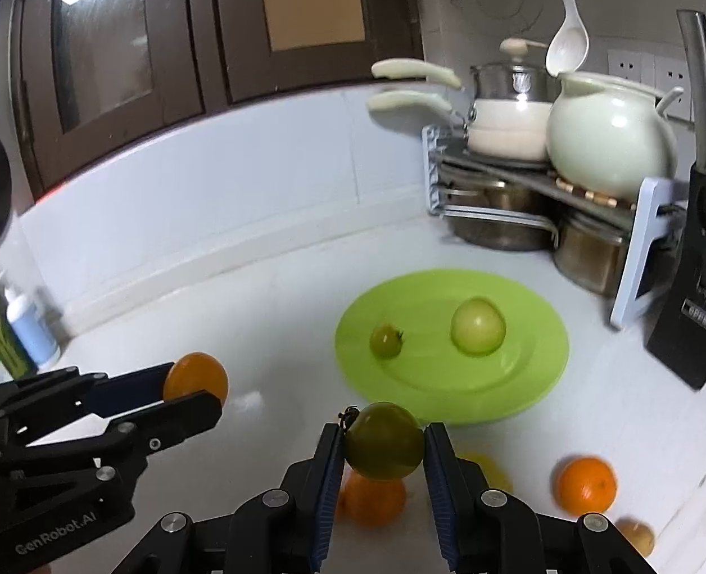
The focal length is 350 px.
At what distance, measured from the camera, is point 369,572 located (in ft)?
0.504

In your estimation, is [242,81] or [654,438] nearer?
[654,438]

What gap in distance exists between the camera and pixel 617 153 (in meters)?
0.235

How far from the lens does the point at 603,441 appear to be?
193 millimetres

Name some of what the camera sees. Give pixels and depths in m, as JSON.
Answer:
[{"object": "small yellowish fruit", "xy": [638, 535], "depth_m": 0.108}, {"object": "green tomato", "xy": [384, 439], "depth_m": 0.103}]

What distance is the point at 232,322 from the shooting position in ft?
1.361

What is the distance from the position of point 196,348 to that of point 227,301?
9.8 centimetres

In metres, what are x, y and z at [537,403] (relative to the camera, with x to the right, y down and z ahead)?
(0.149, 0.091, 0.240)

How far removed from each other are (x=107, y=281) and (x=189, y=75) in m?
0.366

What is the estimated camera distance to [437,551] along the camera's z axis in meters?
0.158

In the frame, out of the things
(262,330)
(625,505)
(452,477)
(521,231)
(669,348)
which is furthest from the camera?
(521,231)

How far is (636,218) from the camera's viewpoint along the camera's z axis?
223 millimetres

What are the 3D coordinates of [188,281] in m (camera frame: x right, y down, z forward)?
(-0.272, -0.017, 0.528)

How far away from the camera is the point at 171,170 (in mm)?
459

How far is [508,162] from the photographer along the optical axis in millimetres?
399

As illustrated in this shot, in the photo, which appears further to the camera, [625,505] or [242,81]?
[242,81]

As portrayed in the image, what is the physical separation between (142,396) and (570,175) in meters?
0.405

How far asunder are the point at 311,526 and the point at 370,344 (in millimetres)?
247
